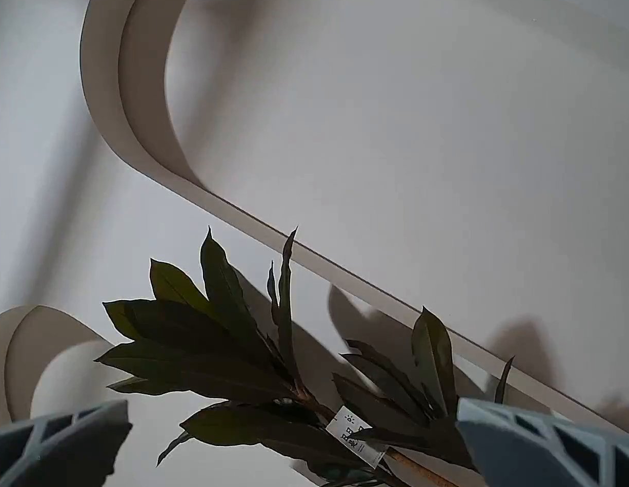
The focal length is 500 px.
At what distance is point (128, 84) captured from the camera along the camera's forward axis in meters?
1.534

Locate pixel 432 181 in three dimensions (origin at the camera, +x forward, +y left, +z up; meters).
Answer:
(1.305, -0.308, 0.165)

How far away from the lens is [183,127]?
1494mm

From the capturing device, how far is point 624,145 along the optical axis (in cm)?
117.0

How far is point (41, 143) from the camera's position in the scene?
1413 mm

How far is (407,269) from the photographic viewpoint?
134.0 centimetres

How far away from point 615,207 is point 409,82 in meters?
0.605

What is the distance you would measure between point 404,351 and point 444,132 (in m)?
0.570

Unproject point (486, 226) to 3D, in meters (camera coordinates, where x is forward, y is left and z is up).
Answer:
(1.276, -0.443, 0.047)

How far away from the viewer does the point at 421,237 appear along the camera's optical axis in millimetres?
1324

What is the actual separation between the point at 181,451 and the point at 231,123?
1.050m

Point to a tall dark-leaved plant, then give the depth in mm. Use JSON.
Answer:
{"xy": [295, 401], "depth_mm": 1058}

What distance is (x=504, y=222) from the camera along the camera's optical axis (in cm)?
126.3

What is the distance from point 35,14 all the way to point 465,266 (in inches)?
56.82

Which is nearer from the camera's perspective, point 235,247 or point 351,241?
point 235,247

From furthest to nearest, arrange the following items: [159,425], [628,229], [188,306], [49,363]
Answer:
[49,363] > [159,425] > [628,229] > [188,306]

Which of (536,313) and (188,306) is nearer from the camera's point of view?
(188,306)

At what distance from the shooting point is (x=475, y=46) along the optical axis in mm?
1249
